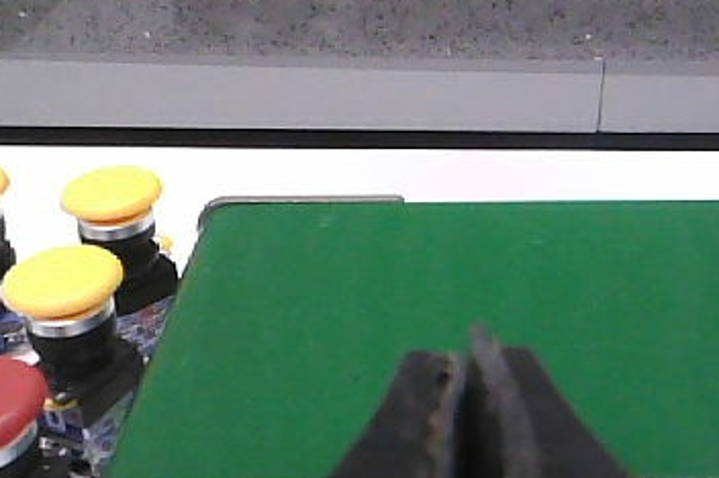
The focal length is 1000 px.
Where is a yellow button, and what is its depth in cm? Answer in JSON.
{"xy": [62, 282], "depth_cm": 33.8}
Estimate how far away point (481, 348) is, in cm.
12.0
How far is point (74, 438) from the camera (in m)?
0.36
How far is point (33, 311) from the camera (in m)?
0.33
